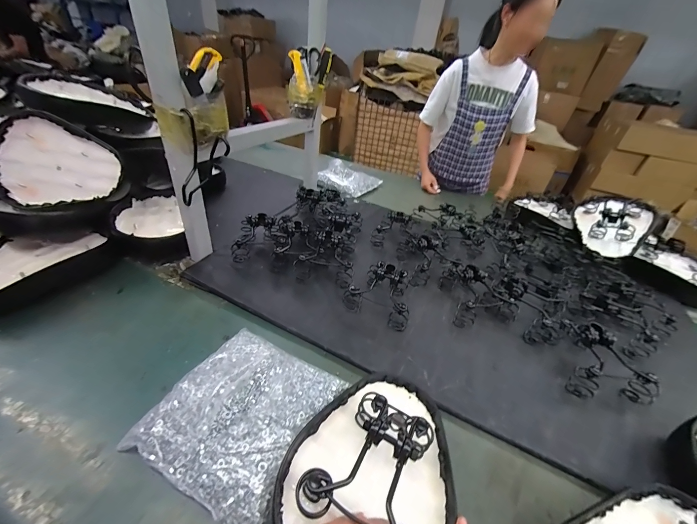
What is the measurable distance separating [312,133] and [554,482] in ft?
3.500

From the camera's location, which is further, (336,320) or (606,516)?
(336,320)

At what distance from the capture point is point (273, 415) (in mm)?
455

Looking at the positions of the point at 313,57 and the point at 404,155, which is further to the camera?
the point at 404,155

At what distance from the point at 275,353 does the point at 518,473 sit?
1.450 ft

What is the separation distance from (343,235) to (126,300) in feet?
1.771

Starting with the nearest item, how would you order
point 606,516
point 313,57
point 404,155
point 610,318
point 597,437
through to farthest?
1. point 606,516
2. point 597,437
3. point 610,318
4. point 313,57
5. point 404,155

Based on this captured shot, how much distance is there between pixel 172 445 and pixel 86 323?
1.171 feet

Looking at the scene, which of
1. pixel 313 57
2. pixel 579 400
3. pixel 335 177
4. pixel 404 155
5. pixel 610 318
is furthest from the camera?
pixel 404 155

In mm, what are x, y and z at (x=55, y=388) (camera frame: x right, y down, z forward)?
(-485, 209, 485)

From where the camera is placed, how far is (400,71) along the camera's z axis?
1947 mm

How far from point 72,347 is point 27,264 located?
262mm

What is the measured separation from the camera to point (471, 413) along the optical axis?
1.698ft

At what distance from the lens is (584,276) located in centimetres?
88.1

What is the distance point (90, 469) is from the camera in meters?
0.410

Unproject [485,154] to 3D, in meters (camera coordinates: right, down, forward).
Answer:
(0.581, -0.455, 1.244)

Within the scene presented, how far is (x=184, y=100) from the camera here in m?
0.578

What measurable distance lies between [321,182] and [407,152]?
123.7cm

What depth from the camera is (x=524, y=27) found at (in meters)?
0.992

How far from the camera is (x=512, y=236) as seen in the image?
854mm

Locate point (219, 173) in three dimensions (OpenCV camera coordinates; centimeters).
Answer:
(-44.3, -30.5, 101.0)

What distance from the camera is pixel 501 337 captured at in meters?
0.668

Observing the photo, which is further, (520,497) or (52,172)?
(52,172)
